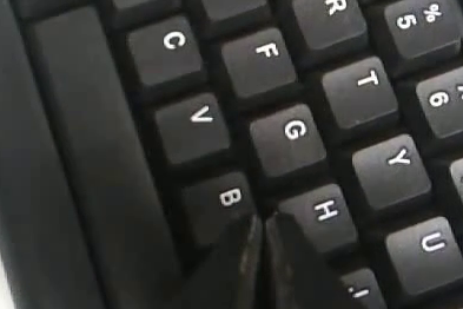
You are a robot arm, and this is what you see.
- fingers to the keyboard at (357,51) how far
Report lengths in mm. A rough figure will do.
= 57
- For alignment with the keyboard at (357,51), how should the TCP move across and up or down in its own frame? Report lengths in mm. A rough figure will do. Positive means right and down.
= [22, -43]
